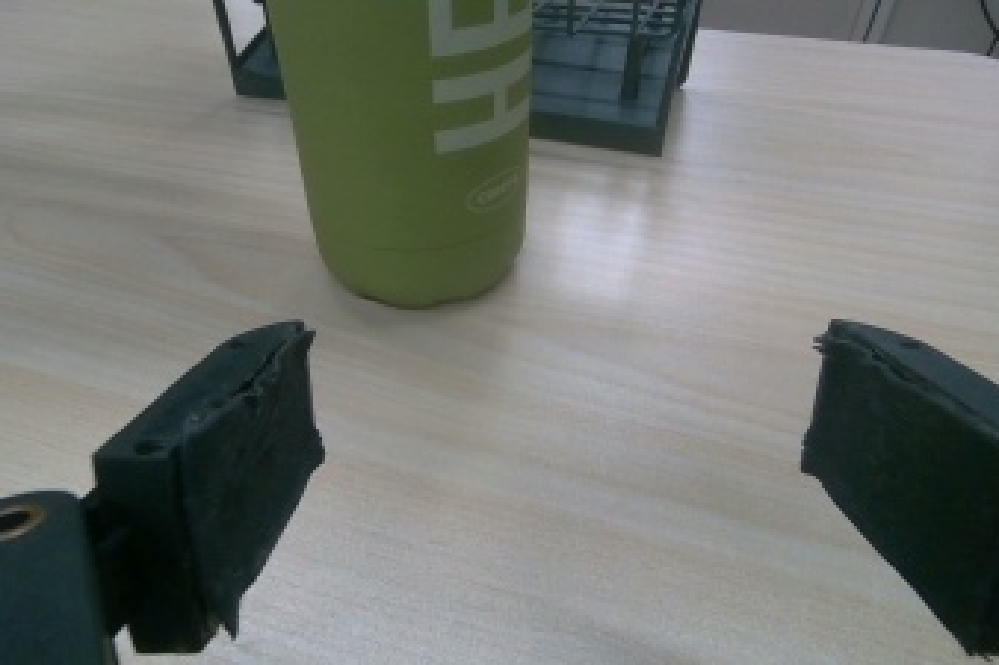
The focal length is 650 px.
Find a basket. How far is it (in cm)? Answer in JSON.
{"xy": [616, 96], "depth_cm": 29.7}
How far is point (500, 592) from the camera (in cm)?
13.2
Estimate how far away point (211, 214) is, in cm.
24.9
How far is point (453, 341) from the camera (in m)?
0.19
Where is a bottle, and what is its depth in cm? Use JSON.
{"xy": [415, 119], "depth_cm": 16.3}
